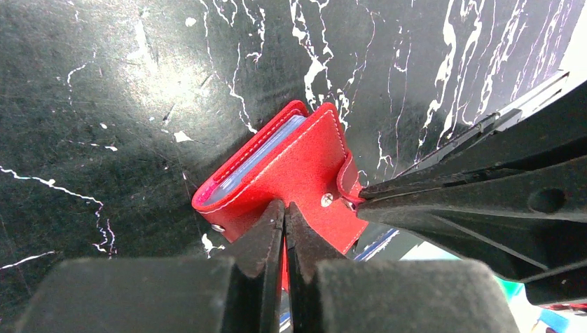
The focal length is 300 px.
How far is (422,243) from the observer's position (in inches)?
14.44

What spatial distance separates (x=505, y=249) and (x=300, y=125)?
0.331 ft

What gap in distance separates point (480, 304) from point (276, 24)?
0.418 feet

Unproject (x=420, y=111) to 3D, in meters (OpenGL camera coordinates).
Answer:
(0.101, 0.043, -0.242)

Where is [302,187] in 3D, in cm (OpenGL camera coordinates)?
(0.4, -1.0, -15.1)

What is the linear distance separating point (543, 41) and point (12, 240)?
1.725ft

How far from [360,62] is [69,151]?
0.146 meters

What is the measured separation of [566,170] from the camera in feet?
0.306

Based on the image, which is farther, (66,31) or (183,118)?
(183,118)

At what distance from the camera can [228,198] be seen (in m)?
0.125

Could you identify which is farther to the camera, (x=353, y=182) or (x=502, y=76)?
(x=502, y=76)

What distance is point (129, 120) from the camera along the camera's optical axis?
0.106 m

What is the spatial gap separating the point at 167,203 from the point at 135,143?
3.0cm

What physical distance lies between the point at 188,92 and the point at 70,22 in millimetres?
41

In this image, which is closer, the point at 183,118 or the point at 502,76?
the point at 183,118

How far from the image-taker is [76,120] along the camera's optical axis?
96 millimetres

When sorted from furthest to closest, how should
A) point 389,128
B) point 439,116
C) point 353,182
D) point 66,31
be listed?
1. point 439,116
2. point 389,128
3. point 353,182
4. point 66,31

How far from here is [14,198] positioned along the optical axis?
0.304ft

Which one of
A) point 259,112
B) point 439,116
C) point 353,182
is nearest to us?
point 259,112

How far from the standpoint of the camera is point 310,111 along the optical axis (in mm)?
163

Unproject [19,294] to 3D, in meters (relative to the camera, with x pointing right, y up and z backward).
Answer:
(-0.097, -0.045, -0.104)

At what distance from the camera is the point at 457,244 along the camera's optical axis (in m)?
0.146

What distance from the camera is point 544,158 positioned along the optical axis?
104mm
